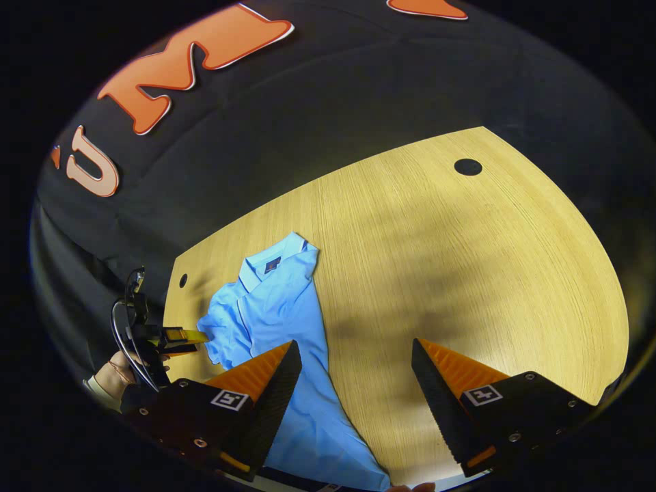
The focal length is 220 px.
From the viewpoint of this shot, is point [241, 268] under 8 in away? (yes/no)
No
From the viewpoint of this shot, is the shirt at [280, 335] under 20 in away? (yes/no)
Yes
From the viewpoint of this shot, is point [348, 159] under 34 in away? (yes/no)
Yes
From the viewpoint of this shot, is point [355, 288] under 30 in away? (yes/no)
Yes
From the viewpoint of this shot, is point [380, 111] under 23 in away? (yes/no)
Yes
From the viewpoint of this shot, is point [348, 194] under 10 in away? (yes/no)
No
